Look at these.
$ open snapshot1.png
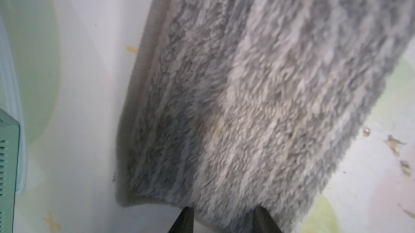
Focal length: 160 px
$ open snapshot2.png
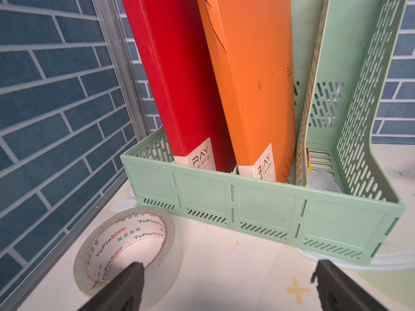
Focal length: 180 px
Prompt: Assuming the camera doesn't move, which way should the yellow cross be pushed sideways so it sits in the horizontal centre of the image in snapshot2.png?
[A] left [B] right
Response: [A]

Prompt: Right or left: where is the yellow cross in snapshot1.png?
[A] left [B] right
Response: [A]

